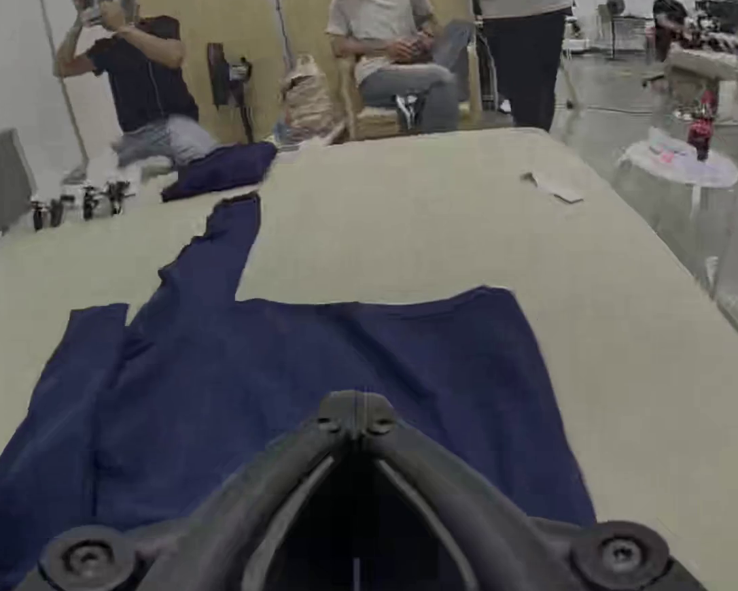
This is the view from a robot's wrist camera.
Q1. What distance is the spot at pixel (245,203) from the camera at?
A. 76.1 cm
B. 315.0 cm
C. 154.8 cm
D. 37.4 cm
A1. A

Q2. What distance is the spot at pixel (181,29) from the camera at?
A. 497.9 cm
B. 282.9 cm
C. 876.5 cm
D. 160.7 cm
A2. D

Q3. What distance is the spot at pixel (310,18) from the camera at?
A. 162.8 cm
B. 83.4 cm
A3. A

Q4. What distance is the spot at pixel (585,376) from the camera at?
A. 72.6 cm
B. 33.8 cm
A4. B

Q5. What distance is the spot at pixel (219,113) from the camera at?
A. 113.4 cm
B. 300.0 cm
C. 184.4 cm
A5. C

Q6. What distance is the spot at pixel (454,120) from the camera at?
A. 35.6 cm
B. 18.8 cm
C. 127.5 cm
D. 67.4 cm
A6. C

